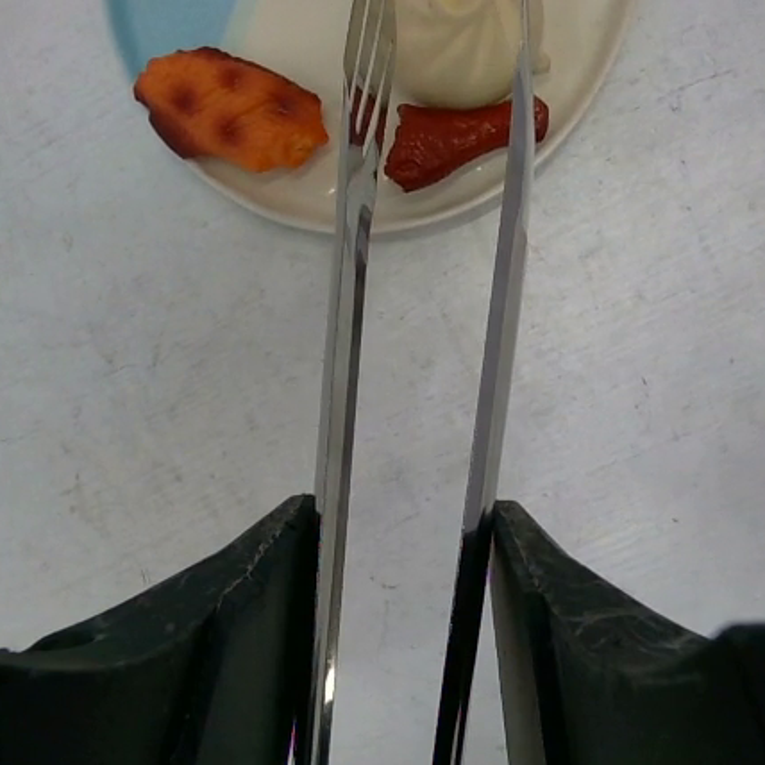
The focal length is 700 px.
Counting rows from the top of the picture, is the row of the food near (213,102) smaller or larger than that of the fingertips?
Smaller.

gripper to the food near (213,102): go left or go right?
Left.

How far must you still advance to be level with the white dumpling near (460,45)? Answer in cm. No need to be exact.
About 17 cm.

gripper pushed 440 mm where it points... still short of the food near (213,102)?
No.

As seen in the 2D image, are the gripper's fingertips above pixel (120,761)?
Yes.

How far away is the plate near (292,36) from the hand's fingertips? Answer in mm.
About 221 mm.

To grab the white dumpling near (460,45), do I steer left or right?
Right.

